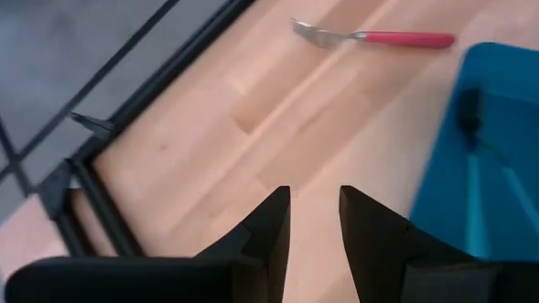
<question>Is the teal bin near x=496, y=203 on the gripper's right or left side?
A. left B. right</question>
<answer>B</answer>
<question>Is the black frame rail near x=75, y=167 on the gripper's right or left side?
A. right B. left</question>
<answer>B</answer>
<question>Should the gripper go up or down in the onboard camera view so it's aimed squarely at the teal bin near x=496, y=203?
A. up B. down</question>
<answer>B</answer>
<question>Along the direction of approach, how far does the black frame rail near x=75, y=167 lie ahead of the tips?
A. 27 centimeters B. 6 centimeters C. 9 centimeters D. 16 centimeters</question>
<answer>A</answer>
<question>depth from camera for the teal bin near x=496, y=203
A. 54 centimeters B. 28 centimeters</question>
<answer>B</answer>
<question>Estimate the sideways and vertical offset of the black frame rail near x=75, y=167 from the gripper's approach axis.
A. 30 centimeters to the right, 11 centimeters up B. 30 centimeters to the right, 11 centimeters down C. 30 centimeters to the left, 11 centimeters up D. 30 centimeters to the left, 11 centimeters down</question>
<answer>D</answer>
